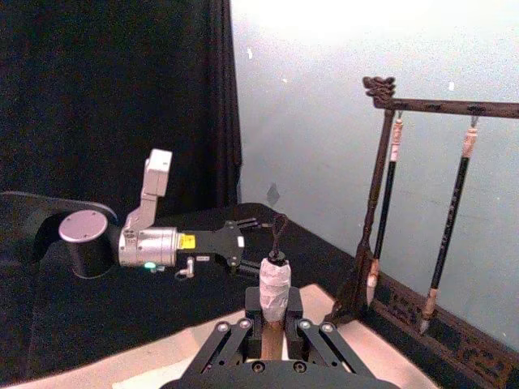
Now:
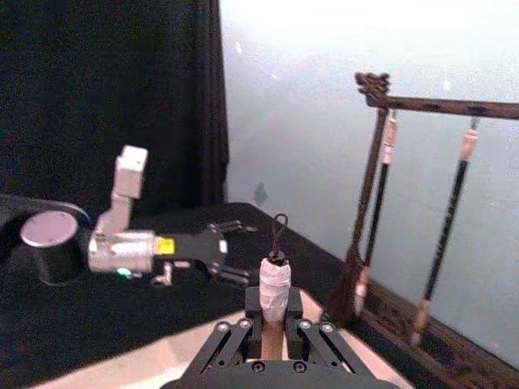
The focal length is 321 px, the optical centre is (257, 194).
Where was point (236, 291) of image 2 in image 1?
[253, 284]
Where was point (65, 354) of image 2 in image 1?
[99, 341]
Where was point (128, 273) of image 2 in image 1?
[153, 267]
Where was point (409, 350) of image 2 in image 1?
[418, 337]
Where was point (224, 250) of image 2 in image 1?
[241, 245]
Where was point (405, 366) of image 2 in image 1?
[414, 352]
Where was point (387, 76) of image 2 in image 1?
[392, 80]
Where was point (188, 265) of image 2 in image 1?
[208, 259]
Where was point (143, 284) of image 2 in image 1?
[167, 276]
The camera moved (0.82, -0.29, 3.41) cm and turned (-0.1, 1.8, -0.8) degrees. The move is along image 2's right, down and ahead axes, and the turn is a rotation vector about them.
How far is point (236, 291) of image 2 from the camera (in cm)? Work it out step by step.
Match in image 1: (253, 284)
Lens distortion: small
With the camera's turn undone = (253, 284) rotated by (0.1, -1.8, 0.8) degrees = (242, 283)
Disparity in y = 283 − 291 = -8 px, too small to triangulate
Depth ≈ 56.9 cm
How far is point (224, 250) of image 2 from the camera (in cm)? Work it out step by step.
Match in image 1: (241, 245)
Lens distortion: small
With the camera's turn undone = (241, 245) rotated by (0.1, -1.8, 0.8) degrees = (230, 244)
Disparity in x = 230 − 224 = 6 px, too small to triangulate
Depth ≈ 43.6 cm
